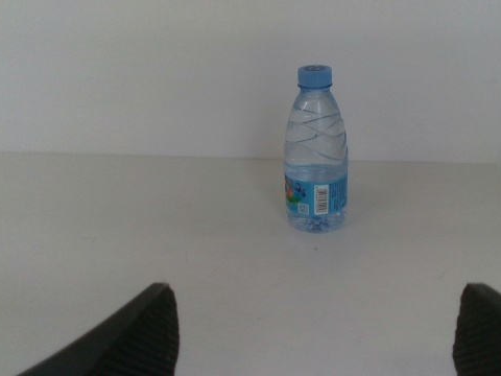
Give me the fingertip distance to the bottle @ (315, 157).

About 344 millimeters from the bottle @ (315, 157).

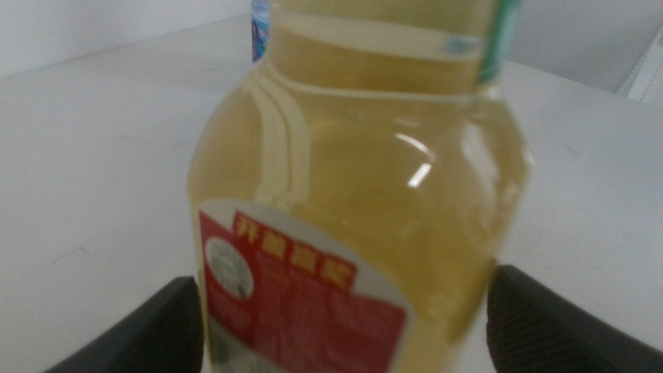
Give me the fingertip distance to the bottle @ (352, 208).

About 171 millimeters from the bottle @ (352, 208).

